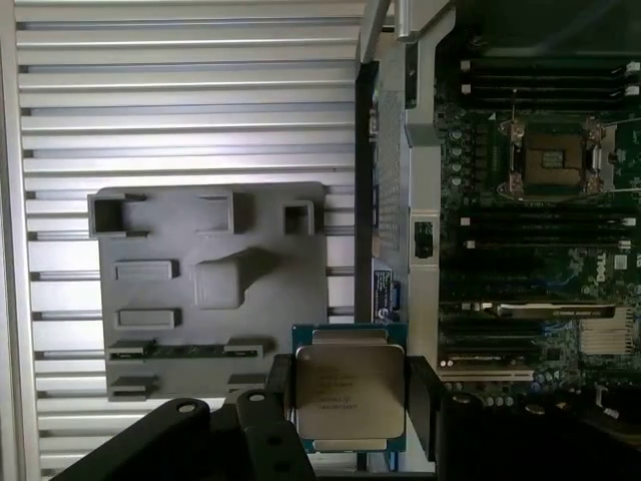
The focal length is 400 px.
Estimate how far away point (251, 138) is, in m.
0.373
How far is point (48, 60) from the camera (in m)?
0.368
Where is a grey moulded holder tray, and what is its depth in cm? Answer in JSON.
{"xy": [212, 270], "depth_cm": 23.5}
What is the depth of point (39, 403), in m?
0.387
